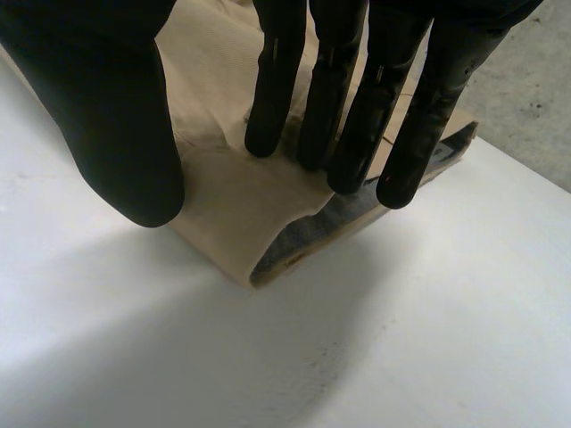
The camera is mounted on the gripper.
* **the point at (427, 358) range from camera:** 0.134m.
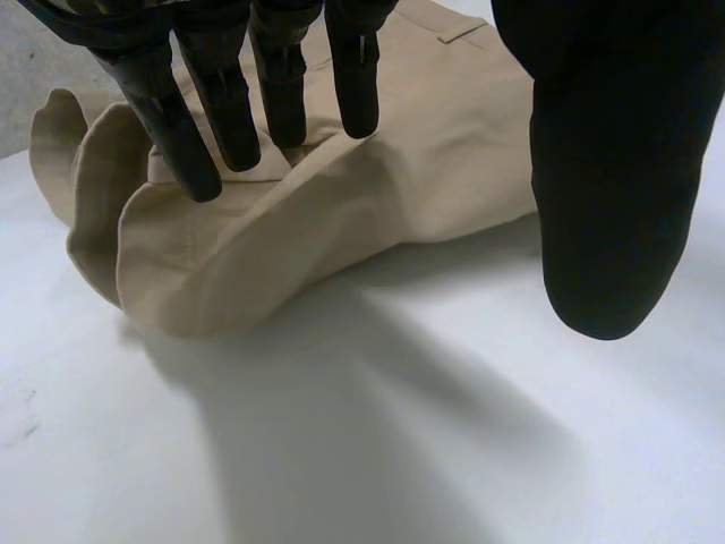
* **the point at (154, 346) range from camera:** 0.207m.
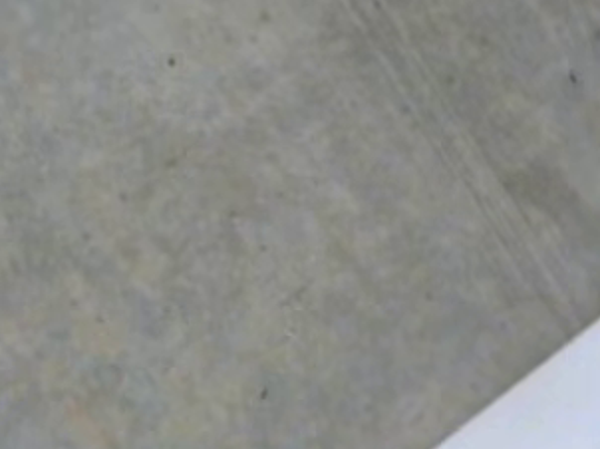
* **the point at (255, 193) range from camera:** 0.523m.
